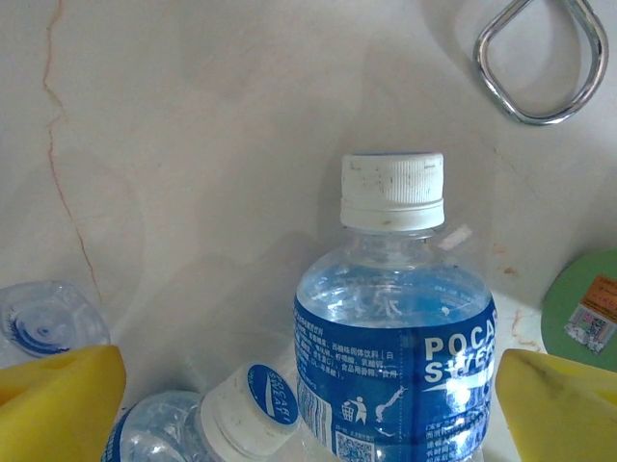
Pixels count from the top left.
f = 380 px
How far forward, along the gripper's axis, is the Pocari Sweat bottle from the tips of the jaws (metres)? Number only. 0.009
how far is the Pocari Sweat bottle off the gripper line vertically in the hand cam
Give it in metres. Number only. Count up as positive. 0.005
Left or right of the gripper: the Pocari Sweat bottle? right
